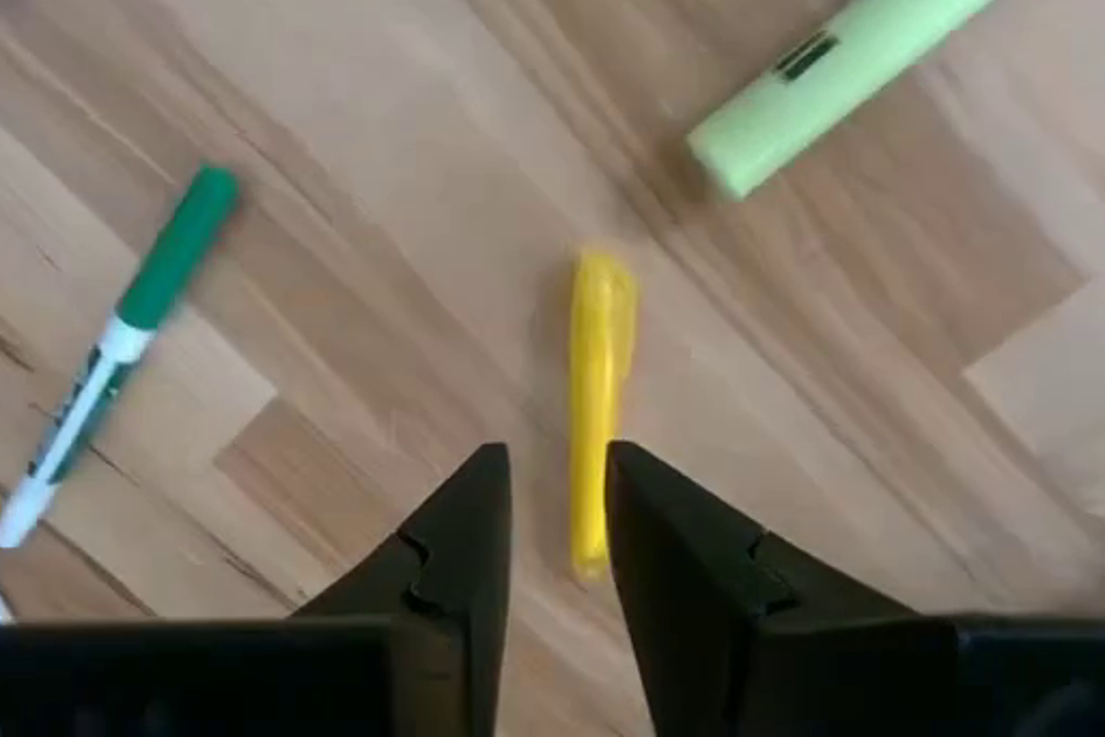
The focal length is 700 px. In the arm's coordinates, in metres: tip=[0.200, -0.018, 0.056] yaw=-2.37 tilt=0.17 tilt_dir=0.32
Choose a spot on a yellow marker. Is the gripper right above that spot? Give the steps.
Yellow marker: at (597, 401)
Spot straight below the gripper: (583, 350)
Offset right in the image ≈ 0.004 m
Offset up in the image ≈ -0.013 m
Image right, in the arm's axes = (cos(yaw), sin(yaw)) = (cos(-2.37), sin(-2.37)) = (-0.717, -0.697)
Image up, in the arm's axes = (-sin(yaw), cos(yaw)) = (0.697, -0.717)
Move = offset right * image right + offset up * image up = 0.004 * (-0.717, -0.697) + (-0.013) * (0.697, -0.717) = (-0.012, 0.007) m
Target = tip + move = (0.200, -0.018) + (-0.012, 0.007) = (0.188, -0.011) m
Distance to move = sqrt((-0.012)^2 + 0.007^2) = 0.014 m
Lined up (within 0.02 m)? 0.014 < 0.02, so yes
